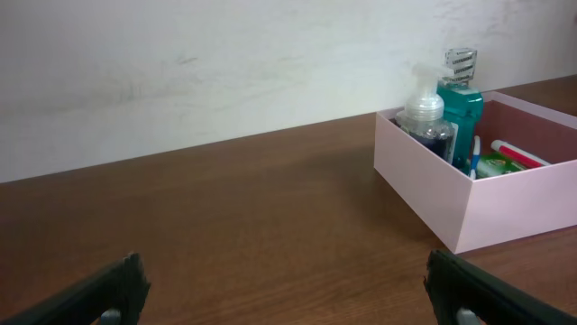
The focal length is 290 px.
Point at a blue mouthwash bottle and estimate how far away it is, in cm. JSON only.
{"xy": [462, 96], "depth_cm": 33.6}
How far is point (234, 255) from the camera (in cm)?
33.2
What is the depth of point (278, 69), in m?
0.591
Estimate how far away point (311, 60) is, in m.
0.599
